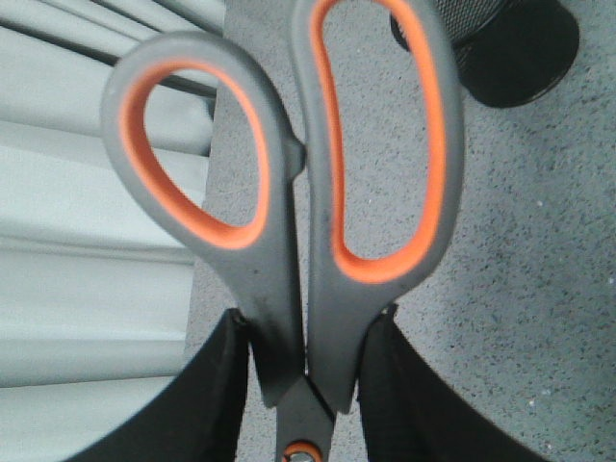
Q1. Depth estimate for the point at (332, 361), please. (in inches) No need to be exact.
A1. About 4 in

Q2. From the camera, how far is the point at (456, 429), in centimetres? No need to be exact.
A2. About 7 cm

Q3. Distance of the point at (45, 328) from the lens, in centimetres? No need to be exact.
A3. About 47 cm

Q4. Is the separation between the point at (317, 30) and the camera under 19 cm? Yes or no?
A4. Yes

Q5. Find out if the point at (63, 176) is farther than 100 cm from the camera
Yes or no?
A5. No

